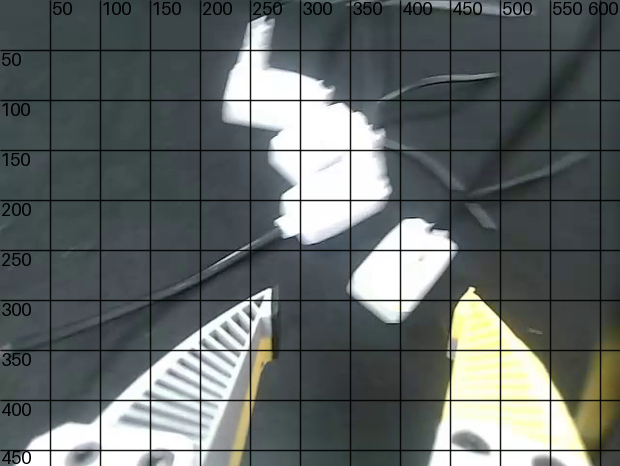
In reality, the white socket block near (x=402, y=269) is three centimetres wide.
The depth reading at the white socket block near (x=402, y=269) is twenty centimetres.
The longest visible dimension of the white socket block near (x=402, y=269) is five centimetres.
